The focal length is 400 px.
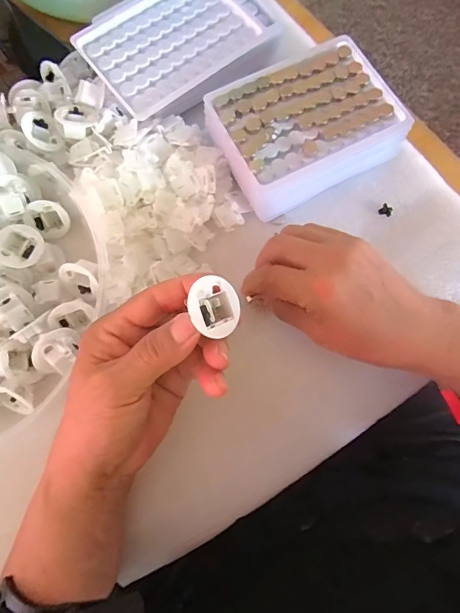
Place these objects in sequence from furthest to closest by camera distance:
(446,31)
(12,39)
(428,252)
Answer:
(446,31) → (12,39) → (428,252)

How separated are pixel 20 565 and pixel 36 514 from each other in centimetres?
2.7

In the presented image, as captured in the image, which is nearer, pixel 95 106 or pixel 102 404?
pixel 102 404

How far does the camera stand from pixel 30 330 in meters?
0.277

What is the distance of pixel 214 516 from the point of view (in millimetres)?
268

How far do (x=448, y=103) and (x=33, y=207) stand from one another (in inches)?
51.79

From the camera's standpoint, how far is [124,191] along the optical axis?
301mm

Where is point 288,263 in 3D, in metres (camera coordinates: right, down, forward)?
(0.037, -0.027, 0.254)

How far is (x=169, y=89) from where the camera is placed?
314 millimetres

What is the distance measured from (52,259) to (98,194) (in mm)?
61

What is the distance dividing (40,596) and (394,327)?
0.790 feet

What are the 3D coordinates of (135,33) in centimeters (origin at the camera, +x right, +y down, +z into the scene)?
(-7.6, -22.1, 32.4)

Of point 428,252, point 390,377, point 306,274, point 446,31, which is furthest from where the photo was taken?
point 446,31

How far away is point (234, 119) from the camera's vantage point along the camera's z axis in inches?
11.91

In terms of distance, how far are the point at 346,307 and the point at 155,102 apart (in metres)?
0.219

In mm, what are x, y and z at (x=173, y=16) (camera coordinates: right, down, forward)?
(-46, -238, 329)

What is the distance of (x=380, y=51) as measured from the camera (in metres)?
1.249

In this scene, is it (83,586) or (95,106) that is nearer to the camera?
(83,586)

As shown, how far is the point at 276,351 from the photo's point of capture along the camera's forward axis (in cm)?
29.6

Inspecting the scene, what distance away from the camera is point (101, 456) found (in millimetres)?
216

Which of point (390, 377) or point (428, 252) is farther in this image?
point (428, 252)

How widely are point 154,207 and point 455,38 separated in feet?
4.787

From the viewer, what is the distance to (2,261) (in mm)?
285
